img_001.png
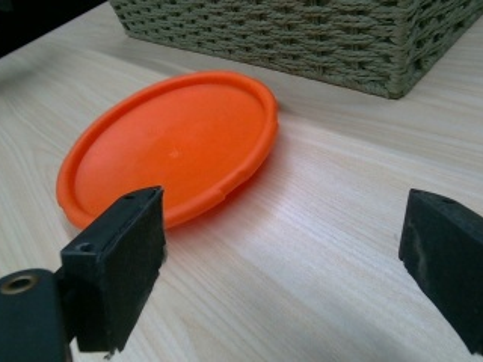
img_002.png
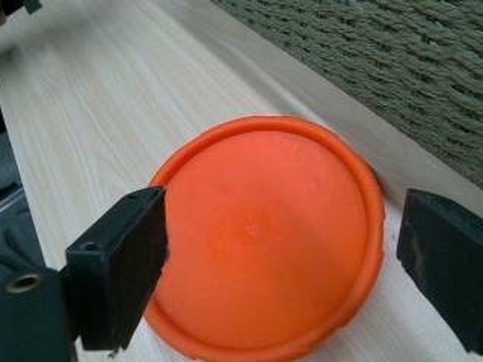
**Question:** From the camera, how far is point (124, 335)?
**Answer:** 70 millimetres

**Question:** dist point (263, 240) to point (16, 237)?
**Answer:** 342 millimetres

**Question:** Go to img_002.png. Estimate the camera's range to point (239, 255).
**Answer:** 192 millimetres

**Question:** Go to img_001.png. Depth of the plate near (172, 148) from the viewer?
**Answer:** 227 millimetres

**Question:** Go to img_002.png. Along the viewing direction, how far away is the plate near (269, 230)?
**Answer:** 194 millimetres

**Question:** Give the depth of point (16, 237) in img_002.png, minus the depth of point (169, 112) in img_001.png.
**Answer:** 140 millimetres

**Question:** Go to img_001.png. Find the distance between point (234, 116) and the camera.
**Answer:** 222 millimetres

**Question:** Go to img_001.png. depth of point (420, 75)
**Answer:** 211 millimetres

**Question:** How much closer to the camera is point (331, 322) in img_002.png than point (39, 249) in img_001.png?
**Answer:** 60 millimetres

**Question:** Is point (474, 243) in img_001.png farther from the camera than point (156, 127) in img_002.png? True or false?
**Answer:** false

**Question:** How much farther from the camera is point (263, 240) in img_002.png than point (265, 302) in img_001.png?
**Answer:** 49 millimetres

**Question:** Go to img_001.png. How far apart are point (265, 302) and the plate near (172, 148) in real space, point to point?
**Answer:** 127 millimetres

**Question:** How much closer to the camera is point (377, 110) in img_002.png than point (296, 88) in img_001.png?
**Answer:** 33 millimetres

